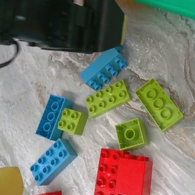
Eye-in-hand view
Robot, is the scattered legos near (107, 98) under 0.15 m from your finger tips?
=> No.
